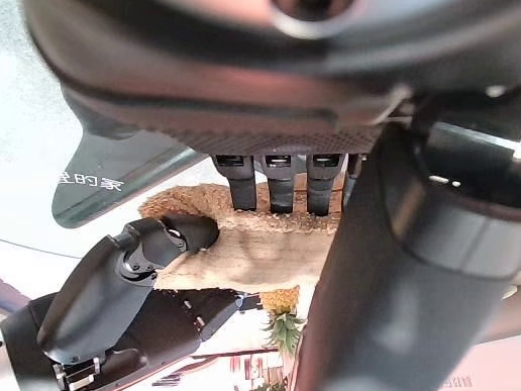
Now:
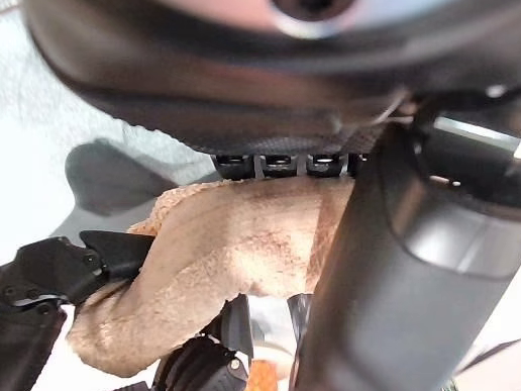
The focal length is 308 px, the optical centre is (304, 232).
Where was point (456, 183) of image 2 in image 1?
on the gripper
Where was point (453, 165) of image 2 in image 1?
on the gripper
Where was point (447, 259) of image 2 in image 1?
moved
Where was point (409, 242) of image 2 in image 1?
moved
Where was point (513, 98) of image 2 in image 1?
on the gripper
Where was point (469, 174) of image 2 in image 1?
on the gripper
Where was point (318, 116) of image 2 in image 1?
on the gripper
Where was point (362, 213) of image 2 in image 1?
on the gripper
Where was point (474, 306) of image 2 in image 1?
on the gripper
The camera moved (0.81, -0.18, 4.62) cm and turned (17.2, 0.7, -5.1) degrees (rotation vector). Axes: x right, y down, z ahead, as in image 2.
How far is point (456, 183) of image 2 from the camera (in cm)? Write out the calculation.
Match in image 1: it moves with the camera, so can't triangulate
Estimated depth ≈ 6.3 cm
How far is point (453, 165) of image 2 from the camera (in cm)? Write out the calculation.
Match in image 1: it moves with the camera, so can't triangulate
Estimated depth ≈ 6.1 cm
